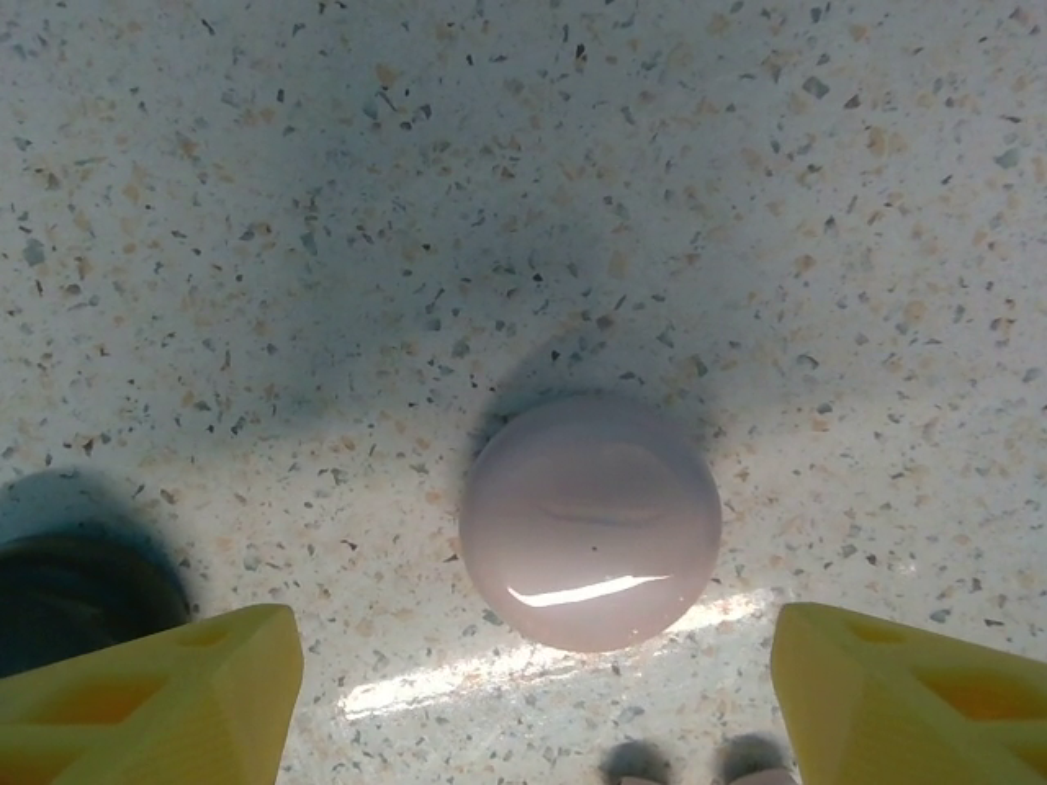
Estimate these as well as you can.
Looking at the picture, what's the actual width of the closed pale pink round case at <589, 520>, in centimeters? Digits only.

4.8

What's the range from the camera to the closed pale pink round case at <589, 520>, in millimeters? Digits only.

114

